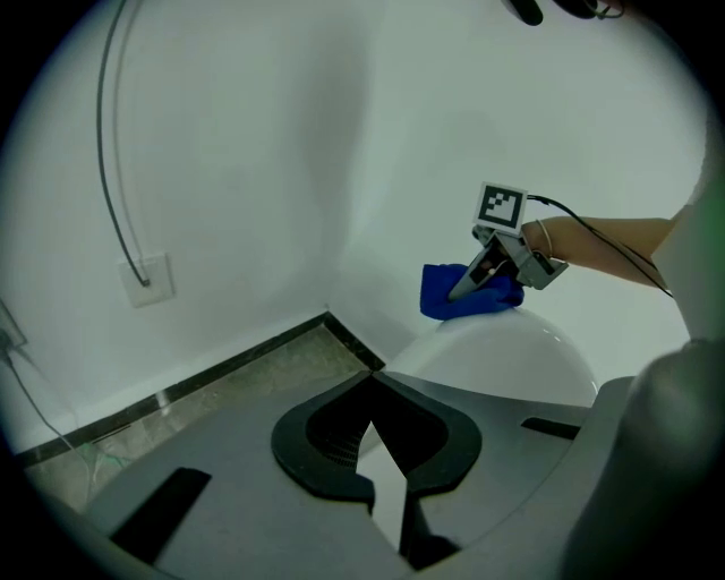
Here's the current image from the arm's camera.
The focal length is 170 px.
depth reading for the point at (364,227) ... 608 mm
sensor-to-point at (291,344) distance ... 664 mm
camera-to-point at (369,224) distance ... 594 mm
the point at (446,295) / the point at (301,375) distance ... 587 mm
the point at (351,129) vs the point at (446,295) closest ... The point at (446,295)
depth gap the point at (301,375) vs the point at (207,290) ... 298 mm
